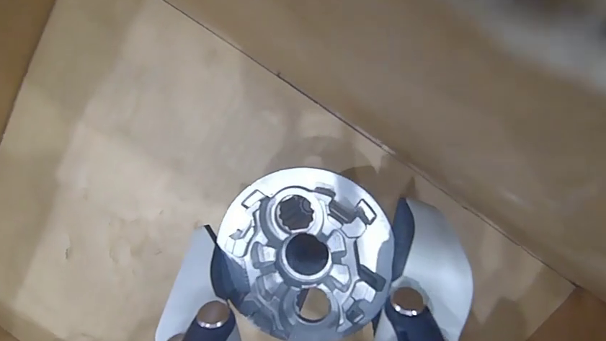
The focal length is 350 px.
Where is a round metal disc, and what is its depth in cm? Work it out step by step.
Position in the image: (303, 235)
Edges: (229, 276), (391, 234)
Span in the image = √((391 - 229)² + (276 - 234)²) = 167 px
True span ≈ 5.2 cm
Distance = focal length · true span / span in the image = 350 · 5.2 / 167 = 10.9 cm
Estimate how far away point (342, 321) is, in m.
0.109
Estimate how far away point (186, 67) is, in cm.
16.5
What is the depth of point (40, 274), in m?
0.194
